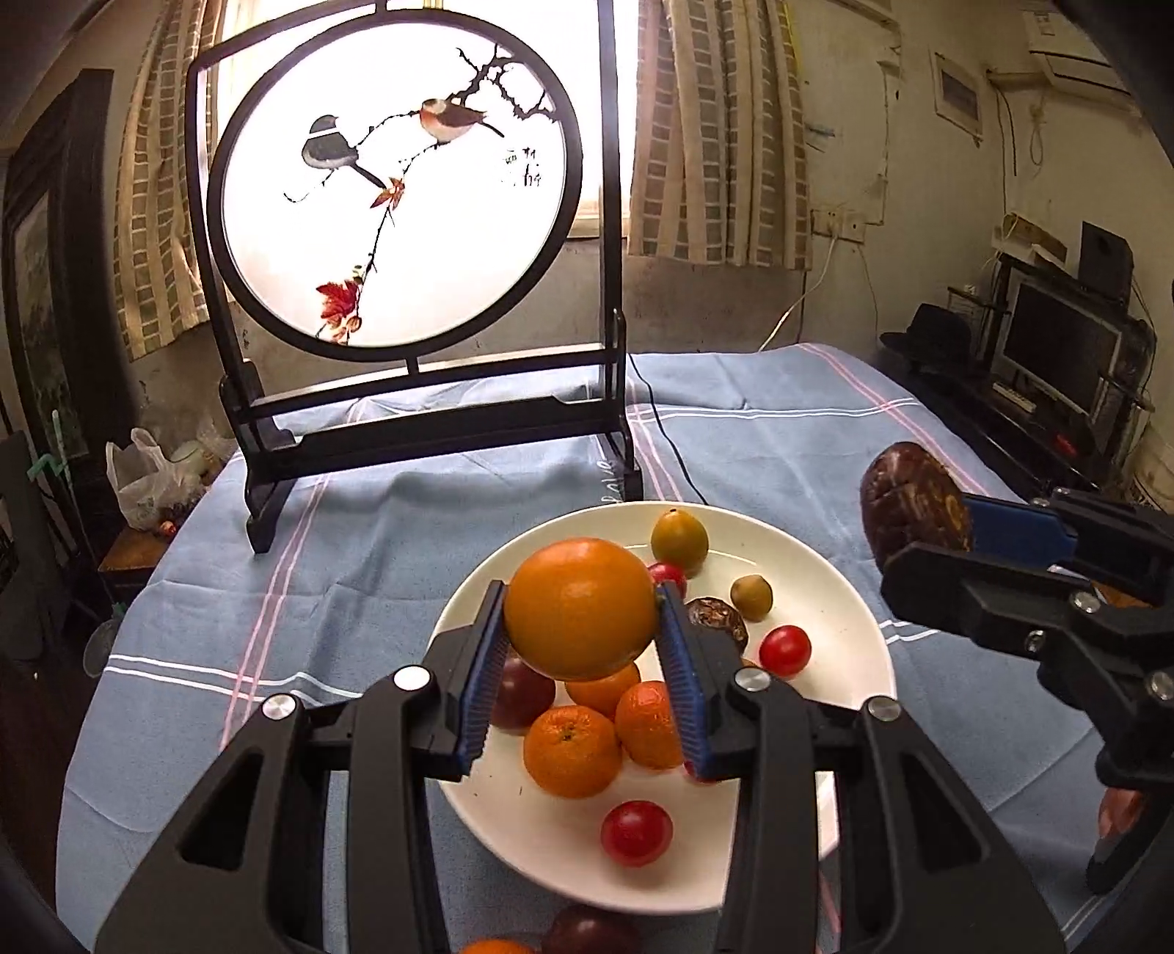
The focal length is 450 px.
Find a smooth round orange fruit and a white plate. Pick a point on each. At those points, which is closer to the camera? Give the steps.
Smooth round orange fruit: pixel (580, 601), depth ≈ 9.8 cm
White plate: pixel (544, 836), depth ≈ 15.7 cm
Compare the depths: 9.8 < 15.7
Closer: smooth round orange fruit
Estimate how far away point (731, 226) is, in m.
0.80
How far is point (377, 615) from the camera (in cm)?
27.8
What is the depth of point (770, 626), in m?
0.26
